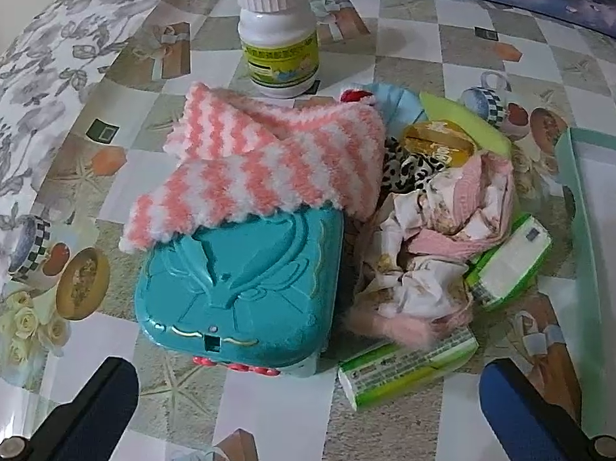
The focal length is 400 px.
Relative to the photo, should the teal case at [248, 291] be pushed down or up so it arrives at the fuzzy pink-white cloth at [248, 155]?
Up.
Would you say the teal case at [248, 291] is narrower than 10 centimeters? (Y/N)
Y.
